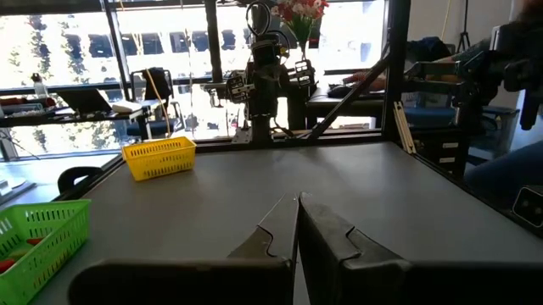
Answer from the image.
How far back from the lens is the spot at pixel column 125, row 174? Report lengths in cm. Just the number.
64.5
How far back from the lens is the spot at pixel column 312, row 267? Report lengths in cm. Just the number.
8.1
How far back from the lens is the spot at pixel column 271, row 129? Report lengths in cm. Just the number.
78.0
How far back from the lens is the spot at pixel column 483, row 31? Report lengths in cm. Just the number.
281.9
